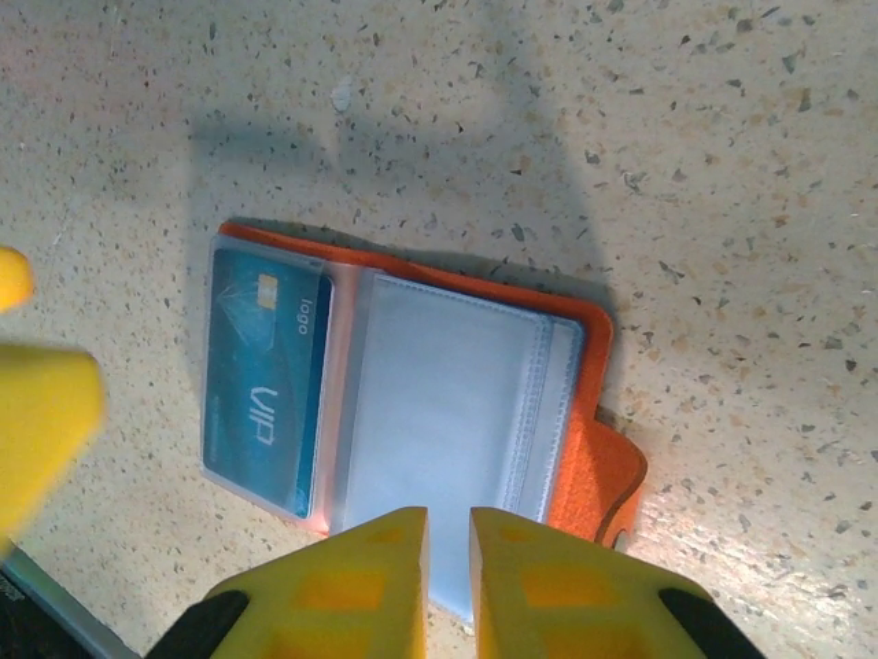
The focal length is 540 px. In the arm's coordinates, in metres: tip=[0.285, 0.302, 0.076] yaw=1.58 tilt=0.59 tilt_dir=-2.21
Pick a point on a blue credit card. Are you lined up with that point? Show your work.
Blue credit card: at (269, 305)
Going straight down, the gripper lands at: (543, 446)
Error right in the image ≈ -0.095 m
Error up in the image ≈ 0.035 m
Image right, in the arm's axes = (cos(yaw), sin(yaw)) = (cos(1.58), sin(1.58)) = (-0.009, 1.000)
Image up, in the arm's axes = (-sin(yaw), cos(yaw)) = (-1.000, -0.009)
Move = error right · image right + error up · image up = -0.095 · (-0.009, 1.000) + 0.035 · (-1.000, -0.009) = (-0.034, -0.095) m
Target = tip + move = (0.285, 0.302) + (-0.034, -0.095) = (0.251, 0.207) m
Distance to move = √((-0.034)² + (-0.095)²) = 0.101 m
Lined up (within 0.02 m)? 0.101 ≥ 0.02, so no
